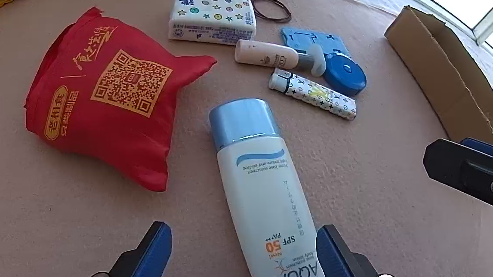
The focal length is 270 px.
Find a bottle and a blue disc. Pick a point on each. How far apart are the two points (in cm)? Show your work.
Bottle: at (267, 205), depth ~ 14.5 cm
Blue disc: at (344, 75), depth ~ 23.3 cm
Difference across the image ~ 13.3 cm
Depth difference = 23.3 - 14.5 = 8.8 cm
Total distance = sqrt(difference across the image**2 + depth difference**2) = sqrt(13.3**2 + 8.8**2) = 15.9 cm
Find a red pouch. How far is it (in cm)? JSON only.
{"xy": [105, 87], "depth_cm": 12.4}
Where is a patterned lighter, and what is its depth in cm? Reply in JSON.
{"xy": [291, 84], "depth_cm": 21.1}
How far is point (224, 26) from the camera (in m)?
0.203
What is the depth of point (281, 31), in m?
0.253
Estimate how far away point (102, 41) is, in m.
0.135
